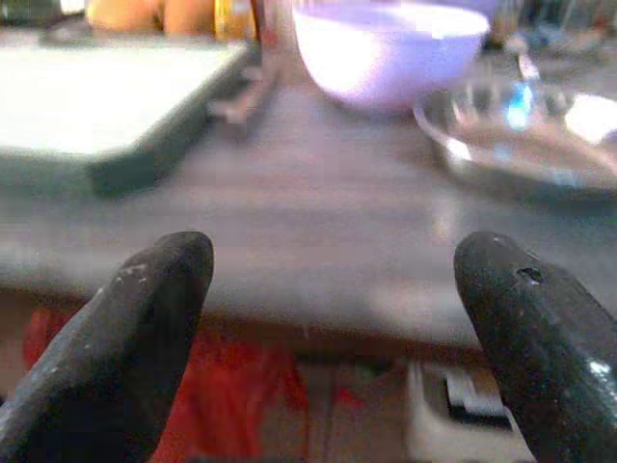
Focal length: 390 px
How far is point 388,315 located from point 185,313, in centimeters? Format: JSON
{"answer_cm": 9.5}

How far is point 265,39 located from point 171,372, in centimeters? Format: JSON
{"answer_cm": 42.8}

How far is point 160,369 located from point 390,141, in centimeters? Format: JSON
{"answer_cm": 22.3}

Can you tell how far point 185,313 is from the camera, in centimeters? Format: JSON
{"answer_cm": 7.9}

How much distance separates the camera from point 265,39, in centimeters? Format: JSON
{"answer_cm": 42.8}

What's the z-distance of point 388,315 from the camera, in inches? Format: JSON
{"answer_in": 6.1}

